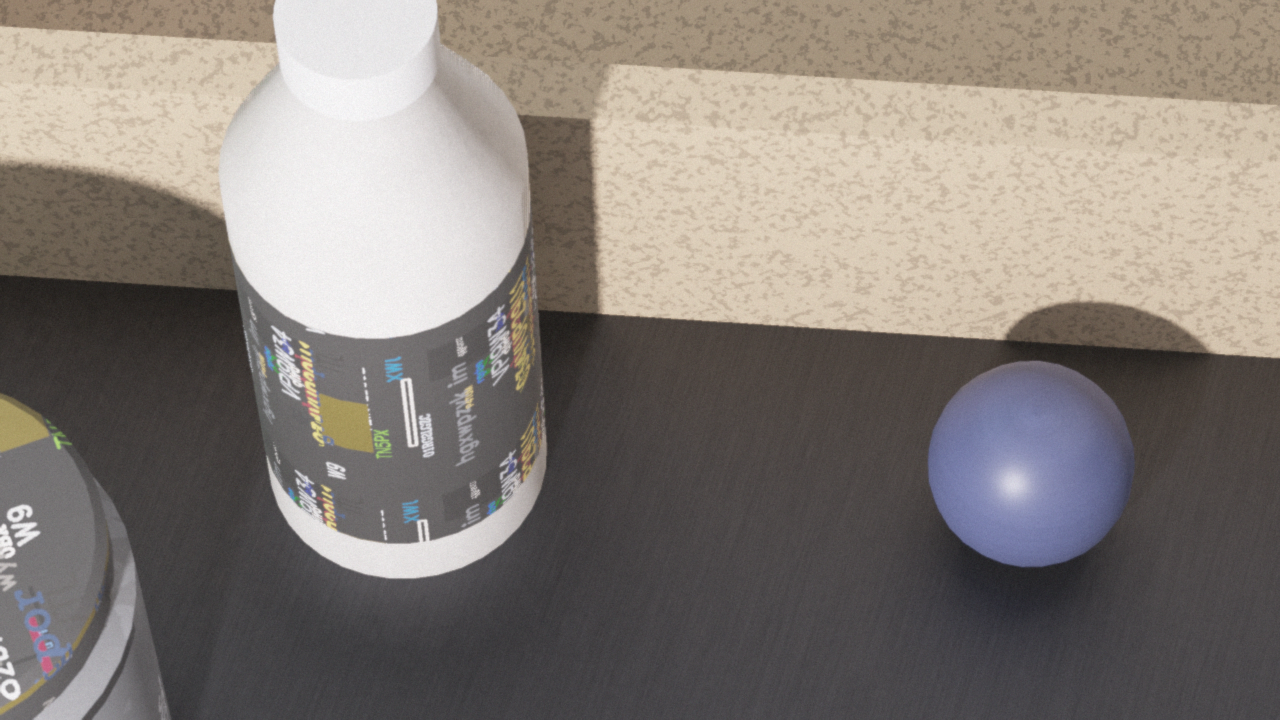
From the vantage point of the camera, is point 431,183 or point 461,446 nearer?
point 431,183

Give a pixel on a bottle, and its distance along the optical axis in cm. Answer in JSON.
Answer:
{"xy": [387, 289], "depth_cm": 84.1}

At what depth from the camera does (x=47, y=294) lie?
0.975m

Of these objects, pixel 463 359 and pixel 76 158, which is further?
pixel 76 158

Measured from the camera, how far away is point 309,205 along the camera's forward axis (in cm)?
83.4

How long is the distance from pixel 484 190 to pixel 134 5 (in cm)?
19.6

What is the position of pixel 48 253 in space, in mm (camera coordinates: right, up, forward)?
(-129, 23, 969)

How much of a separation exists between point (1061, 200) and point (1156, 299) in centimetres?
4.2

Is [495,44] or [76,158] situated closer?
[76,158]

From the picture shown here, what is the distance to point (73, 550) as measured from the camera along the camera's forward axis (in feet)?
2.712

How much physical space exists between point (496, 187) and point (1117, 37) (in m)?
0.212

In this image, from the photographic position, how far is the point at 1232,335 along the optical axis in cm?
95.6

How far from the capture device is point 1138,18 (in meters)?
1.006

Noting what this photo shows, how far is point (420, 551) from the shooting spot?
0.928 m

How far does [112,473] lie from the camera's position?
0.951m

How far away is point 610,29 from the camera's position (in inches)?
39.62

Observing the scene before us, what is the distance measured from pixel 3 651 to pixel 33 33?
0.160m

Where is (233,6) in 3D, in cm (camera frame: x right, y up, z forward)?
(-9.3, 8.0, 101.1)
